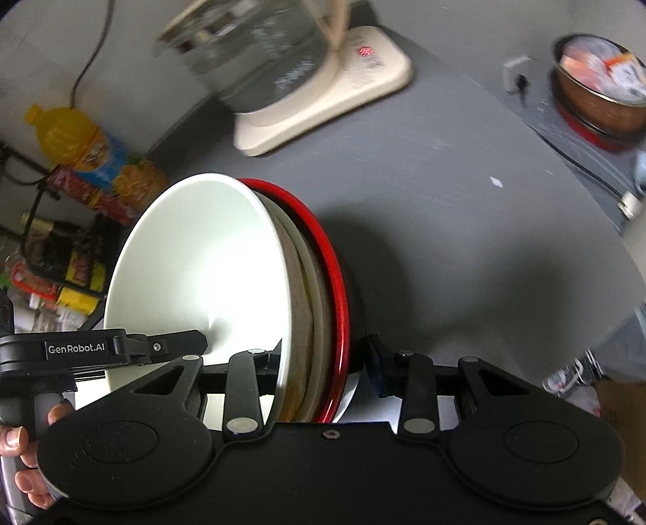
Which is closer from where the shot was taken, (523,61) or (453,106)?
(453,106)

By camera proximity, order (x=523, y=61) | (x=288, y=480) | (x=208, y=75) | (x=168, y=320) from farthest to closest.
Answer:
(x=523, y=61)
(x=208, y=75)
(x=168, y=320)
(x=288, y=480)

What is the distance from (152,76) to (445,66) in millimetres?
390

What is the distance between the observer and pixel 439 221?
0.21 m

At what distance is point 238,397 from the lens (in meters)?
0.07

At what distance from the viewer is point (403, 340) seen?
0.19 meters

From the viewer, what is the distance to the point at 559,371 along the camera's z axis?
139 mm

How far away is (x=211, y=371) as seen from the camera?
0.286 feet

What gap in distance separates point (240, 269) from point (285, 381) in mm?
110

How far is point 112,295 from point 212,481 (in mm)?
168

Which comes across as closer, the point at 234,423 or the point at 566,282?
the point at 234,423

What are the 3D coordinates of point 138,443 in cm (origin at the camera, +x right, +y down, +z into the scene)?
(-3.9, 3.5, 4.3)

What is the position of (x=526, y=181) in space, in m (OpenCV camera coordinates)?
(0.147, -0.067, 0.184)

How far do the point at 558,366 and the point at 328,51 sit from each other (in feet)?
1.11

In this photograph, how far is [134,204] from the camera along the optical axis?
388 mm

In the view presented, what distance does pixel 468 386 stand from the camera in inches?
2.88

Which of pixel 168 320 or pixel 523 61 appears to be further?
pixel 523 61

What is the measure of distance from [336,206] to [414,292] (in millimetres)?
101

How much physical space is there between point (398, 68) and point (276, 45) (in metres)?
0.12

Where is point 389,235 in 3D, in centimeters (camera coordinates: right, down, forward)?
(4.4, -2.6, 22.3)

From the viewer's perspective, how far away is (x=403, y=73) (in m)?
0.24

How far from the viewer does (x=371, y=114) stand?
0.27 meters

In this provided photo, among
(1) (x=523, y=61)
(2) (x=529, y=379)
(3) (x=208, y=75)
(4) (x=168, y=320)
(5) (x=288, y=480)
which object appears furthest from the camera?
(1) (x=523, y=61)
